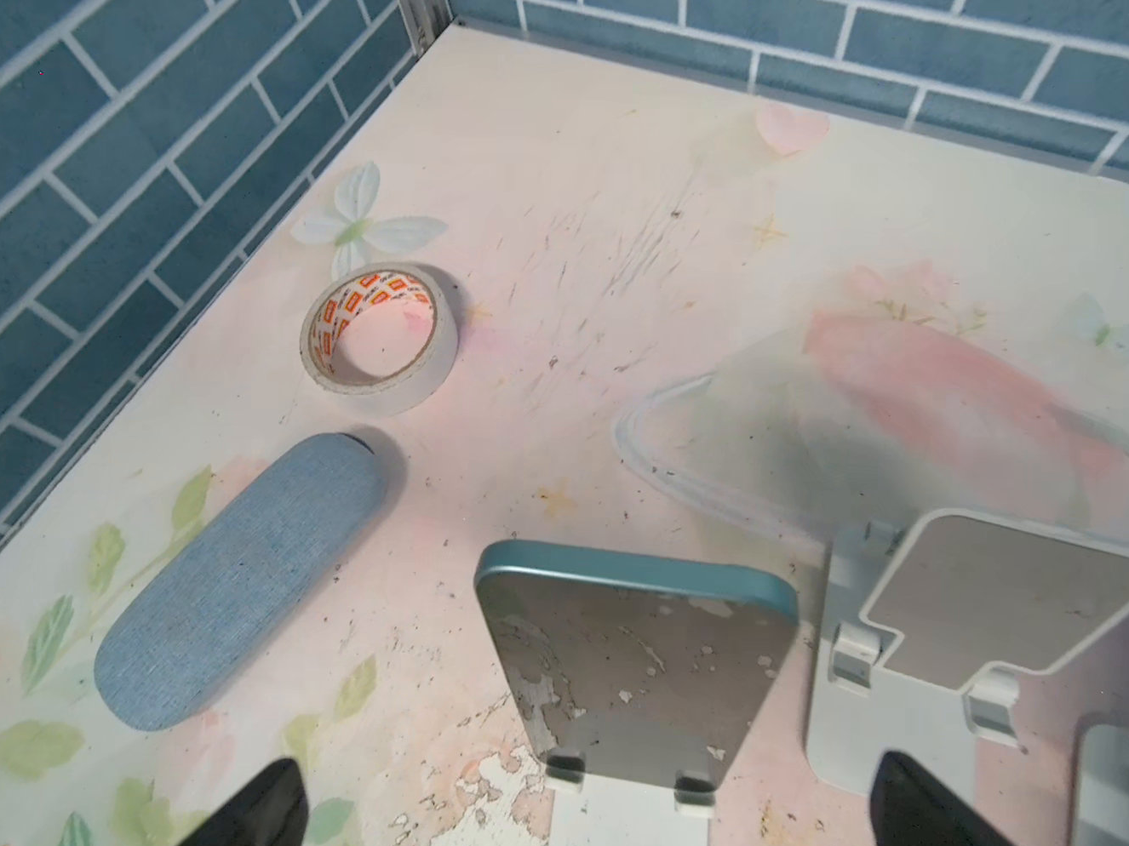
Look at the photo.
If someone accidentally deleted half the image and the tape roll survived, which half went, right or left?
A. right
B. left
A. right
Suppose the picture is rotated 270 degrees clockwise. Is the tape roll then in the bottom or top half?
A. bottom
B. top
A. bottom
